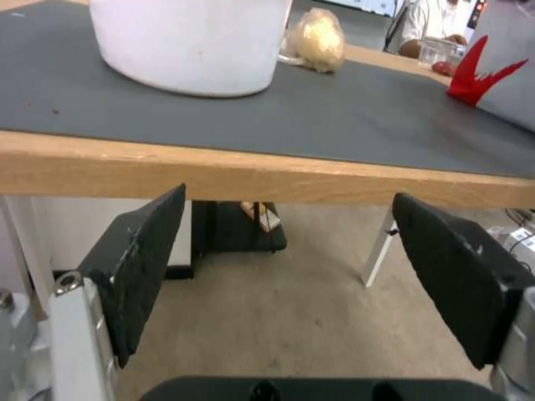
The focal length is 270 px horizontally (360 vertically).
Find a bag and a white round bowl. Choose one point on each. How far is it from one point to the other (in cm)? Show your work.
Bag: pixel (493, 79), depth ~ 44.3 cm
White round bowl: pixel (207, 48), depth ~ 23.8 cm
Gap in the image plane ~ 42.8 cm
Depth gap = 44.3 - 23.8 = 20.5 cm
Straight-line distance = sqrt(gap in the image plane**2 + depth gap**2) = sqrt(42.8**2 + 20.5**2) = 47.5 cm
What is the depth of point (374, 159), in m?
0.246
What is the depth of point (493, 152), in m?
0.320
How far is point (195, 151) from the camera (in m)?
0.203
